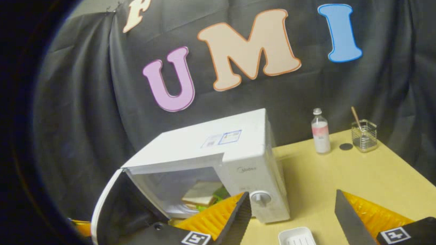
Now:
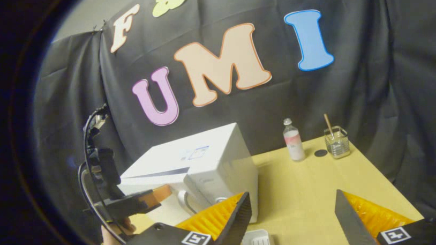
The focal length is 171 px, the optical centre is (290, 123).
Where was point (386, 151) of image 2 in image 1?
[402, 150]
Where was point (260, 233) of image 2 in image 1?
[299, 231]
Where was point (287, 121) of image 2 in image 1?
[317, 111]
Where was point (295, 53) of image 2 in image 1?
[326, 44]
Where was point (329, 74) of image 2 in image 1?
[356, 68]
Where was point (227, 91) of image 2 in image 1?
[253, 76]
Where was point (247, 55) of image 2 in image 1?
[278, 40]
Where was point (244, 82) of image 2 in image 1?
[272, 68]
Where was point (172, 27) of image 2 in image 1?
[197, 7]
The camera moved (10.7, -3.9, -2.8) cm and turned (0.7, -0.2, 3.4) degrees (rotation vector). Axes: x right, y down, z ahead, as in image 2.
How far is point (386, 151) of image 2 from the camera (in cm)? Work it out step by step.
Same point in image 1: (402, 150)
Lens distortion: too large to triangulate
Depth ≈ 81.9 cm
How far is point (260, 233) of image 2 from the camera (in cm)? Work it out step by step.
Same point in image 1: (299, 231)
Lens distortion: too large to triangulate
Depth ≈ 33.4 cm
